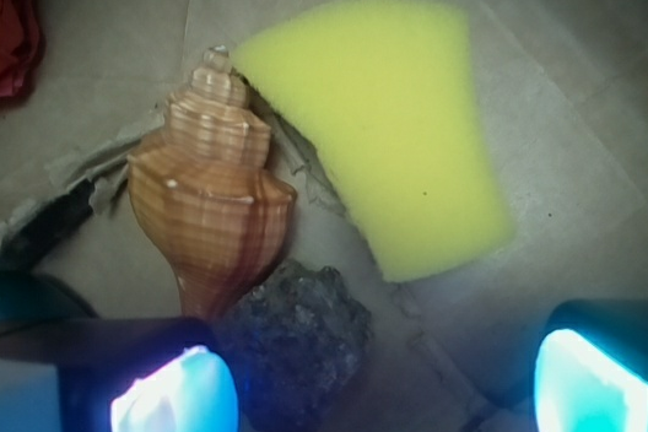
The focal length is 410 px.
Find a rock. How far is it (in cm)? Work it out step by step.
Pixel: (292, 340)
Opposite edges: (239, 397), (355, 299)
Span in the image = sqrt((355 - 239)^2 + (397 - 299)^2) = 152 px
True span ≈ 3.0 cm
Distance = focal length * true span / span in the image = 410 * 3.0 / 152 = 8.1 cm
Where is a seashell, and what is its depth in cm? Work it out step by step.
Pixel: (208, 203)
Opposite edges: (137, 220), (265, 157)
Span in the image = sqrt((265 - 137)^2 + (220 - 157)^2) = 143 px
True span ≈ 2.8 cm
Distance = focal length * true span / span in the image = 410 * 2.8 / 143 = 8.0 cm
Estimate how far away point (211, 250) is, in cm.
7.9
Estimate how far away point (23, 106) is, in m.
0.10
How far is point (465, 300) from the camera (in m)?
0.10
